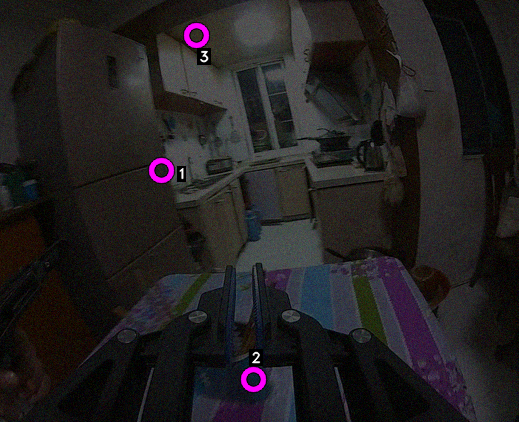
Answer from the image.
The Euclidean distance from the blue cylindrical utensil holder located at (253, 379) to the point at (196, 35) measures 2544 mm.
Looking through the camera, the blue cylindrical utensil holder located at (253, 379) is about 261 mm away.
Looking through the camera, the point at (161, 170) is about 1063 mm away.
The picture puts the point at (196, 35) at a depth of 1747 mm.
